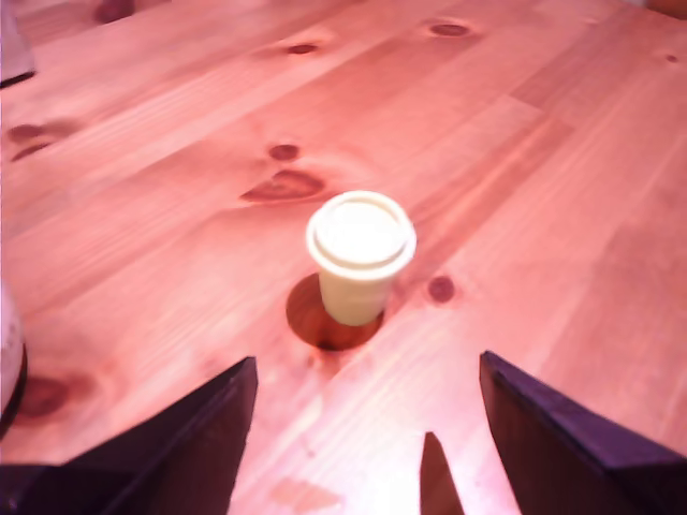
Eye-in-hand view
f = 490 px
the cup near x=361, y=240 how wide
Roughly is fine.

33 mm

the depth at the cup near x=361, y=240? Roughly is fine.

157 mm

